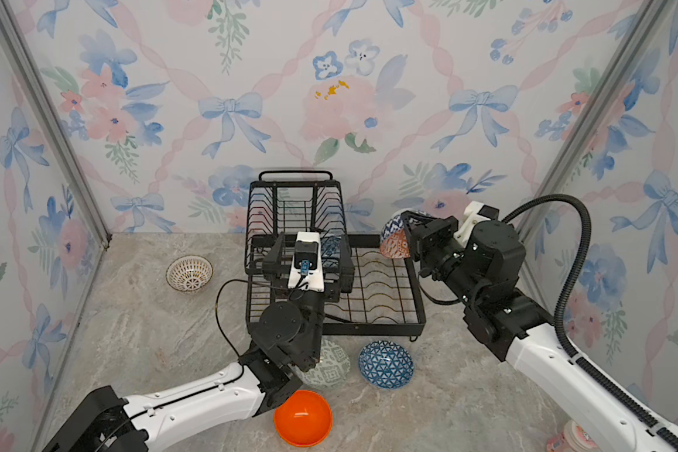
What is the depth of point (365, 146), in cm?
105.0
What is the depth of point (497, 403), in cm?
92.3
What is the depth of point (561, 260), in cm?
109.1
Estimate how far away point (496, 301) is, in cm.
60.5
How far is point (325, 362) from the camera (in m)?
0.965
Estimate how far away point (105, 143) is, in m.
1.032
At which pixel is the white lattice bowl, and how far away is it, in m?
(184, 273), 1.110 m
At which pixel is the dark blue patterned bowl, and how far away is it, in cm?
(383, 364), 96.7 cm
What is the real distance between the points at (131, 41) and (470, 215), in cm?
72.4
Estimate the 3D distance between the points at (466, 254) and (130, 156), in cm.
83.2
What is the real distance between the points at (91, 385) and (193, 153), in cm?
58.4
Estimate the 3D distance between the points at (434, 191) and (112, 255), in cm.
88.4
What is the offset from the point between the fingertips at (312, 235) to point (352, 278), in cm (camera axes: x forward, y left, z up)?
-4.4, -5.8, -7.0
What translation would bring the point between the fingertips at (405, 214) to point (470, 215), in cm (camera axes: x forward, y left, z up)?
-6.1, -8.6, -1.1
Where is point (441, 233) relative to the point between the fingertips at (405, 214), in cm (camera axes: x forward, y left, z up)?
-9.3, -2.9, -4.2
